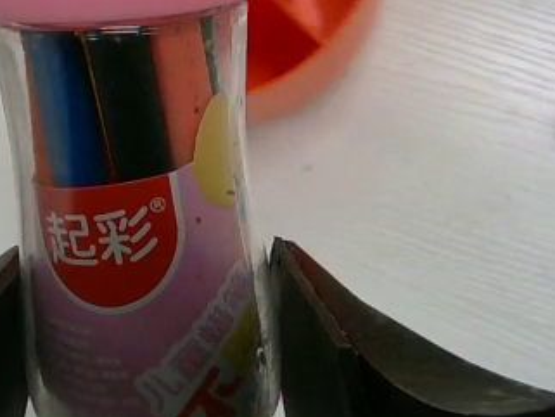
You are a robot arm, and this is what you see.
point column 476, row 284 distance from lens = 0.343 m
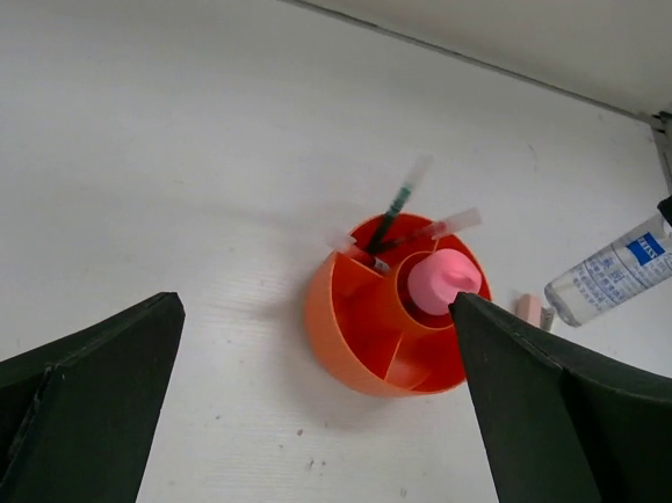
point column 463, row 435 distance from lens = 0.437 m
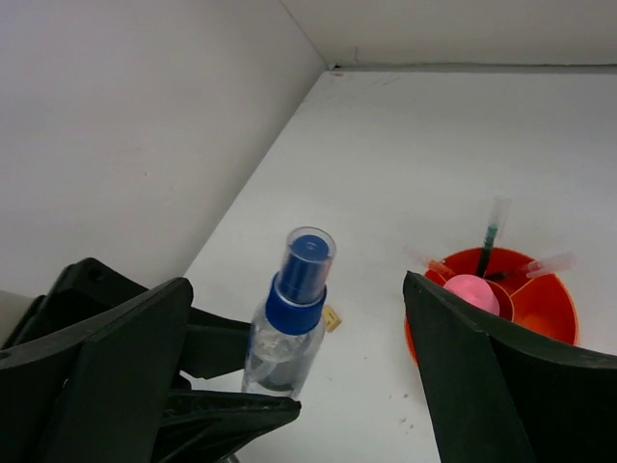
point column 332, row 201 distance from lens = 0.659 m
